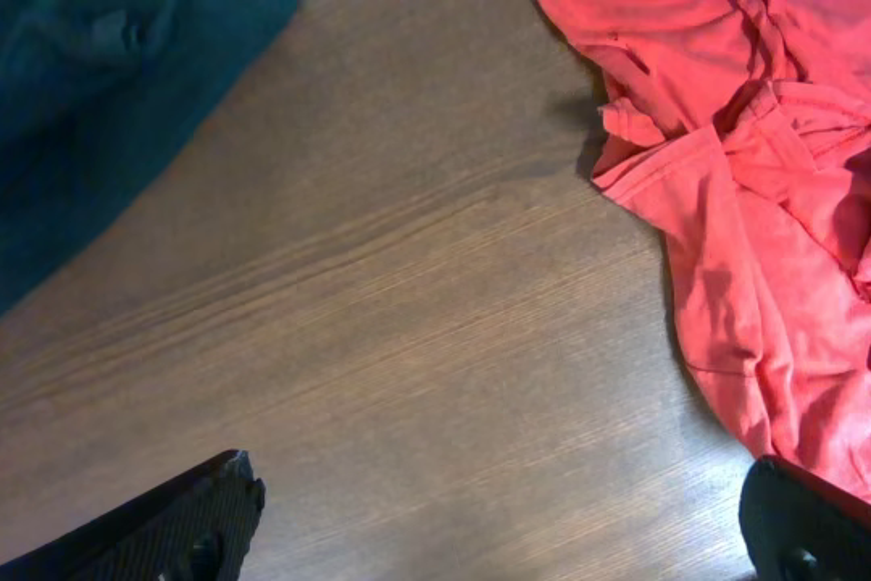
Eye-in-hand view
Query: Panning which way, right or left, would be sensible if you want the red garment at (x=823, y=191) centred in the shot?
Result: Right
Query: Suppose the image is mirrored so that its left and right trade places. Is the red garment at (x=823, y=191) then on the left or right side?
Result: Left
